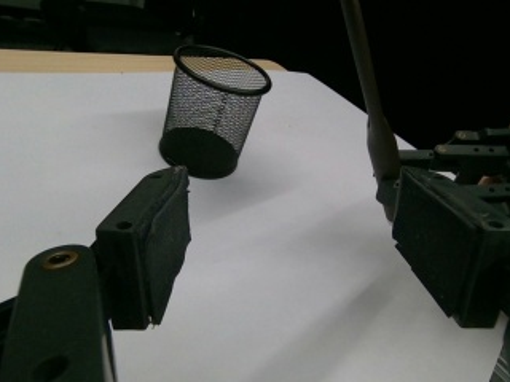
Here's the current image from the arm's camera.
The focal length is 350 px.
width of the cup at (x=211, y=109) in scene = 7.5 cm
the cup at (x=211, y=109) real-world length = 12.7 cm
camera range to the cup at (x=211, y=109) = 29.2 cm
